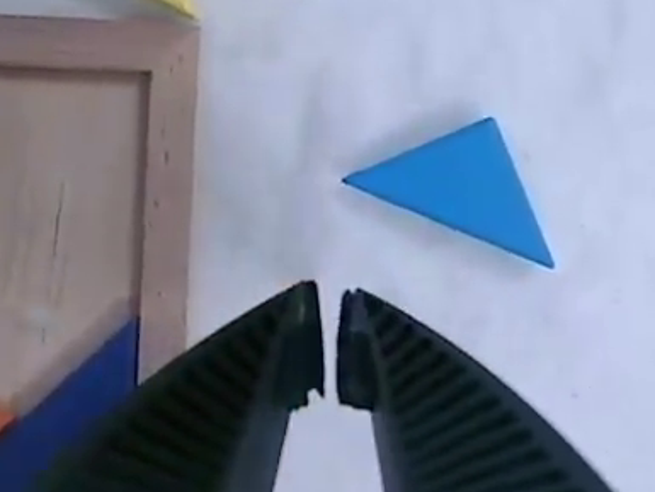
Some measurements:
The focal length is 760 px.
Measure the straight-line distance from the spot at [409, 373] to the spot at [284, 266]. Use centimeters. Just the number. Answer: 6.6
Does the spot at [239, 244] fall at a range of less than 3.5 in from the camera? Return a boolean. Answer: False
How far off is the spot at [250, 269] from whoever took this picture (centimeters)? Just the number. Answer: 17.1
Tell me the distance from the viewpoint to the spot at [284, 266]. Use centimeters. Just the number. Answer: 17.1
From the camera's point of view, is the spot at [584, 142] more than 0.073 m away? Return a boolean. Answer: True
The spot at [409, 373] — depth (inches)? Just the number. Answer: 4.3
